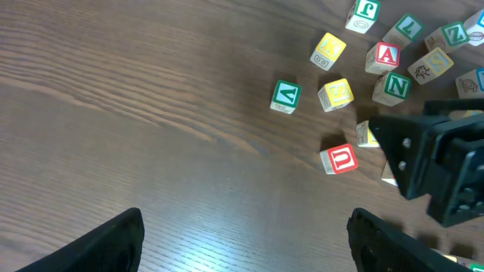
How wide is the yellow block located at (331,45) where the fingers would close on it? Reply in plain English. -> To grasp the yellow block located at (331,45), the gripper must open about 29 mm.
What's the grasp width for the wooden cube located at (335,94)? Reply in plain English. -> The estimated width of the wooden cube located at (335,94) is 37 mm.
